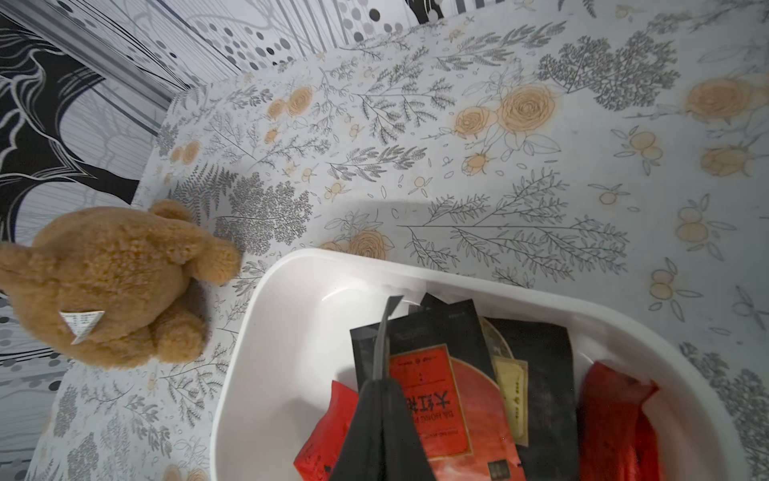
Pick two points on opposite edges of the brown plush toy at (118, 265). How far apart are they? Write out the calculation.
True span: about 13.8 cm
Edges: (113, 207), (129, 366)
Apparent span = sqrt((129 - 113)^2 + (366 - 207)^2) = 160 px
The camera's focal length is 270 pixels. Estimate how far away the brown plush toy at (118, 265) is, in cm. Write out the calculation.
Depth = focal length * true span / apparent span = 270 * 13.8 / 160 = 23.3 cm
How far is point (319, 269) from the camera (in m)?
0.203
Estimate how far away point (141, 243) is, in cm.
23.0
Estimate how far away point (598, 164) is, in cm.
18.5
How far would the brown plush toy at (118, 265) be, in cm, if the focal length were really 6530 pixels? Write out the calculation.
Depth = focal length * true span / apparent span = 6530 * 13.8 / 160 = 563.2 cm
